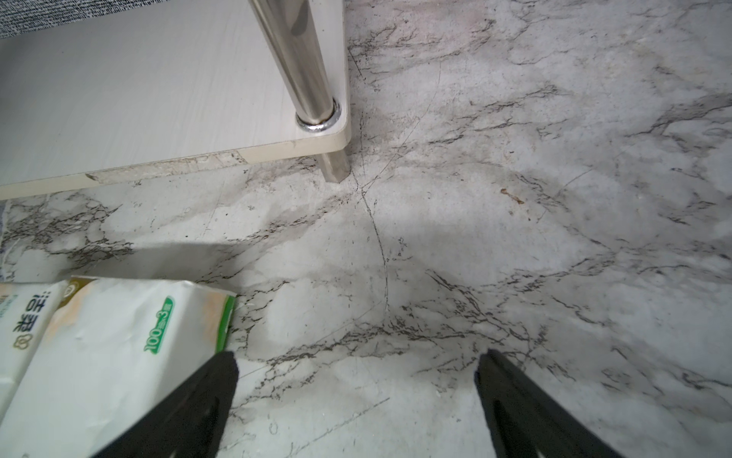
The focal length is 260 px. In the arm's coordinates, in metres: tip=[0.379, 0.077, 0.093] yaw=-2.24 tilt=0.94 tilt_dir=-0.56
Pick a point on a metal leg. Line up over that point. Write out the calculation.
Metal leg: pixel (283, 16)
Spot straight below the gripper: (375, 365)
Gap right in the picture ~ -0.028 m
Gap up in the picture ~ 0.131 m
Picture right, in the arm's axes = (cos(yaw), sin(yaw)) = (cos(-2.24), sin(-2.24)) = (-0.620, -0.784)
Picture up, in the arm's axes = (-sin(yaw), cos(yaw)) = (0.784, -0.620)
Move = gap right * picture right + gap up * picture up = -0.028 * (-0.620, -0.784) + 0.131 * (0.784, -0.620) = (0.120, -0.059) m
Goal = tip + move = (0.379, 0.077) + (0.120, -0.059) = (0.499, 0.018) m
Distance to move = sqrt(0.120**2 + (-0.059)**2) = 0.134 m
Lined up before moving (within 0.02 m)? 0.134 >= 0.02, so no
